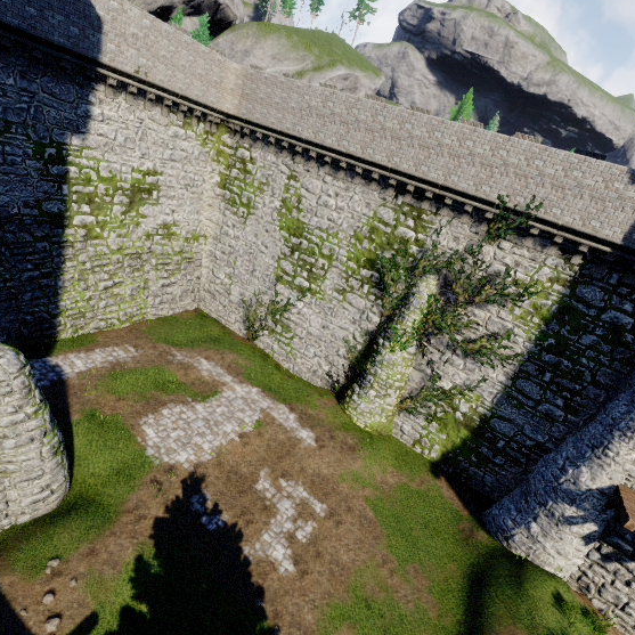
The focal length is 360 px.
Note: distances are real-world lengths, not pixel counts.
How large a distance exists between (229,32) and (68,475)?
210 feet

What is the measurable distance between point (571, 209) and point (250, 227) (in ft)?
57.2

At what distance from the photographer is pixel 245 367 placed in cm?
2250

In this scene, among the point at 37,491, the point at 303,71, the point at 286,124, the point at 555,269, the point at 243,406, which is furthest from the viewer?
the point at 303,71

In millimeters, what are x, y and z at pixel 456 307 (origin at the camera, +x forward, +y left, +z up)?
(18099, -6903, 468)

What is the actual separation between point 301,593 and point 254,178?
852 inches

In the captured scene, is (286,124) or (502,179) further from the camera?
(286,124)

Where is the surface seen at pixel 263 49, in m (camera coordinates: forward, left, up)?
(56.04, 7.93, 39.51)

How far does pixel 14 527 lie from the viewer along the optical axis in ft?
37.9

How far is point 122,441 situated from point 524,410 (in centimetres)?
1861

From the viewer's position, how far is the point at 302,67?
56.4 m

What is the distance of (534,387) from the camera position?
1734 centimetres

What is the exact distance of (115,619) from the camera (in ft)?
33.4

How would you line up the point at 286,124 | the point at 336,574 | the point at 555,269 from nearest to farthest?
the point at 336,574 < the point at 555,269 < the point at 286,124

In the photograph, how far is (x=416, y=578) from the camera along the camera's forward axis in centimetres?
1450

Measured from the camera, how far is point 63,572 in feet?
34.2

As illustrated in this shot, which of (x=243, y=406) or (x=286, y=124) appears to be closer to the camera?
(x=243, y=406)

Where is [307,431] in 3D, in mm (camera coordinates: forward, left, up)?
(19219, 551, -6127)

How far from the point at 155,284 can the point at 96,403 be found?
9.67 metres

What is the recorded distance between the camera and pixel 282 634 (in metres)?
11.1

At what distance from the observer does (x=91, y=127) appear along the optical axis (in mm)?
17553

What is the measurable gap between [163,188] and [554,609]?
27538 millimetres

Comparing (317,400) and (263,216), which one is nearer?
(317,400)
